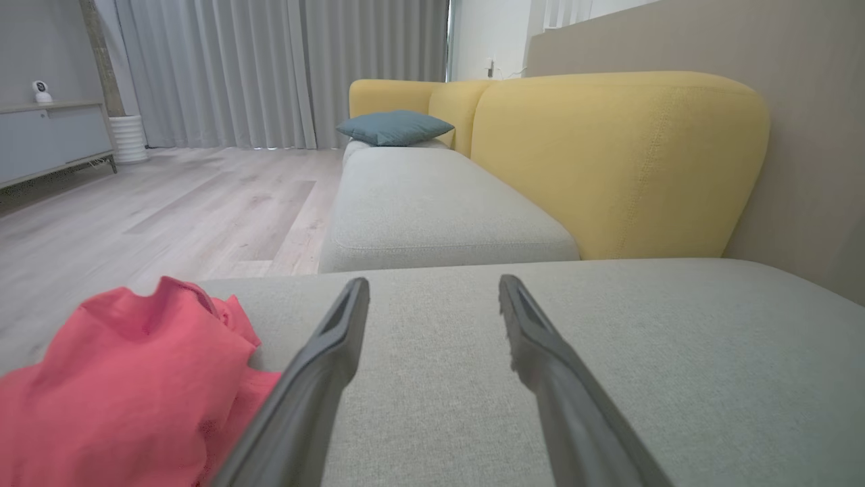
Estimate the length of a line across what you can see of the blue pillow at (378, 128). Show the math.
Real size ≈ 63.8 cm
Opposite edges: (336, 128), (453, 128)
Size in pixels = 453 − 336 = 117 px
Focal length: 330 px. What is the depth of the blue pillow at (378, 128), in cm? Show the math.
Distance = focal length × real size ÷ size in pixels = 330 × 63.8 ÷ 117 = 179.9 cm
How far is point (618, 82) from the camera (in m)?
0.71
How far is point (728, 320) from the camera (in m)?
0.39
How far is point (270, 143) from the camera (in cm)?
338.9
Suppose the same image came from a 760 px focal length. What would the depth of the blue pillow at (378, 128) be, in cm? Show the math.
Distance = focal length × real size ÷ size in pixels = 760 × 63.8 ÷ 117 = 414.4 cm
